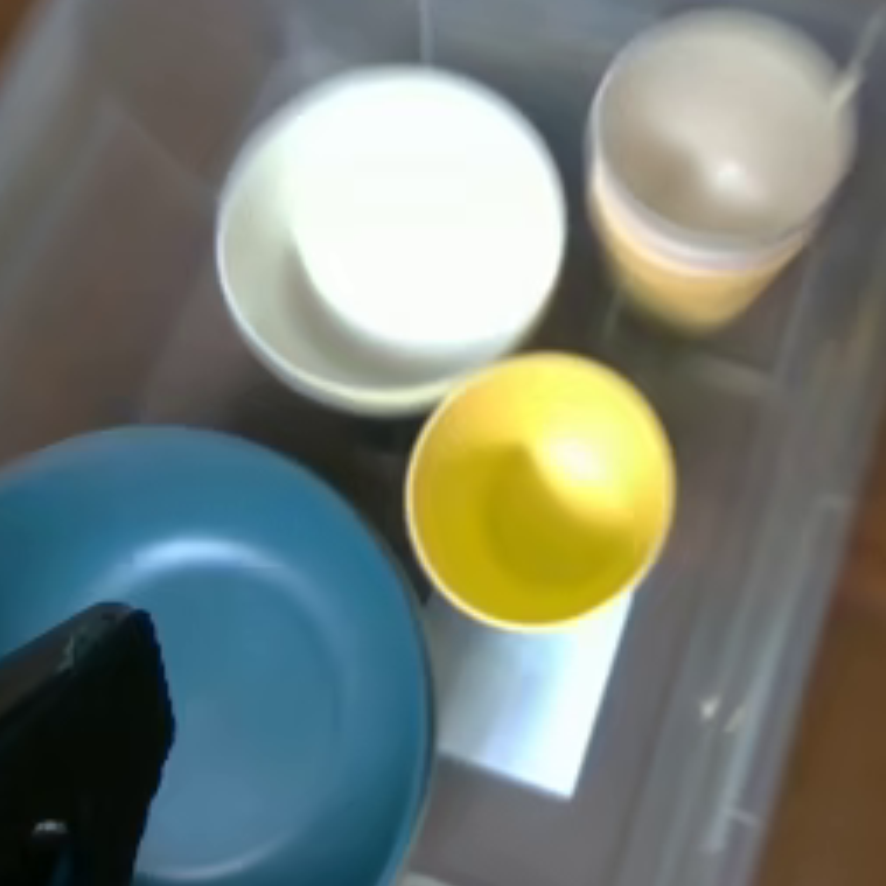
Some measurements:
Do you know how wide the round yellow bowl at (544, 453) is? Approx. 7.8cm.
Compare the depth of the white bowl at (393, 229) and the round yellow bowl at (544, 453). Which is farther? The white bowl.
